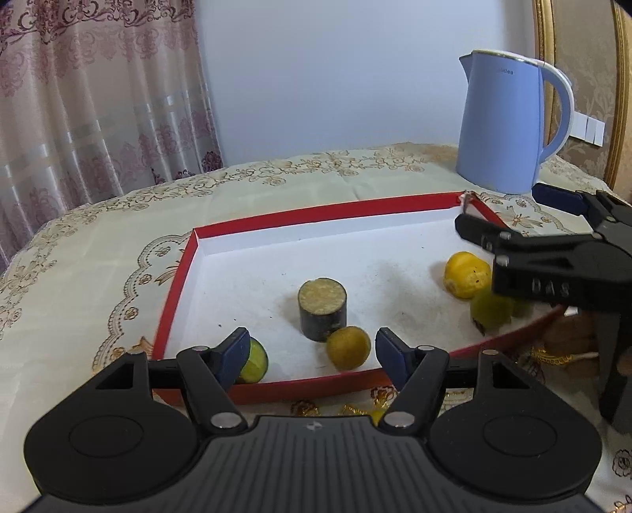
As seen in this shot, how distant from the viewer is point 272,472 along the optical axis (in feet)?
0.15

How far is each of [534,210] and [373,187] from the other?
260mm

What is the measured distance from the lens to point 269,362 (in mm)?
202

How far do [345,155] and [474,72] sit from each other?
0.982 feet

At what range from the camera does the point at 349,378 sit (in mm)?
162

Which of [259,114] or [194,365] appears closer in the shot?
[194,365]

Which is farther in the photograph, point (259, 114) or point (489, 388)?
point (259, 114)

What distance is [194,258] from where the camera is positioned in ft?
0.93

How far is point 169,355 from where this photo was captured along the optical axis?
193 millimetres

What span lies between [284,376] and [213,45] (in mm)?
1259

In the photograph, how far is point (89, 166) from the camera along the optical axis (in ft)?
2.25

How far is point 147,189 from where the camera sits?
0.52 metres

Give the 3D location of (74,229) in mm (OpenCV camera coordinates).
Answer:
(-449, -63, 420)

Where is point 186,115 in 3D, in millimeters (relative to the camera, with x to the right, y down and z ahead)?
(-520, -606, 1024)

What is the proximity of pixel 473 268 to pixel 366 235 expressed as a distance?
0.12 m

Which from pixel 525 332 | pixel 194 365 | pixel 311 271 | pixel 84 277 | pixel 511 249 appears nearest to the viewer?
pixel 194 365

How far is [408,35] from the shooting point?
75.2cm

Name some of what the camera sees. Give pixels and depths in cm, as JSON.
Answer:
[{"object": "yellow-brown round fruit", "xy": [348, 347], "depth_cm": 18.0}, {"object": "yellow fruit", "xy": [466, 274], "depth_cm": 22.6}, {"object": "blue kettle", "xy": [502, 126], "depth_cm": 35.1}, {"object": "red-rimmed white tray", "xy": [180, 276], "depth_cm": 24.5}, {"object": "dark cut cylinder", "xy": [322, 312], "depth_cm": 19.2}, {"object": "green cut fruit", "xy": [257, 361], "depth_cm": 17.6}]
